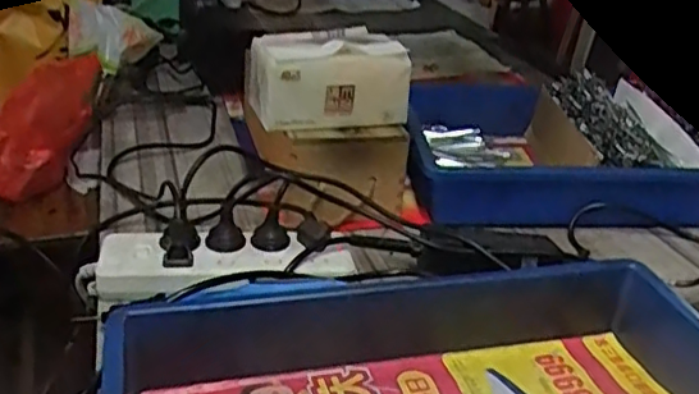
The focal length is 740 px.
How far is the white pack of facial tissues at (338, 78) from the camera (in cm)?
76.1
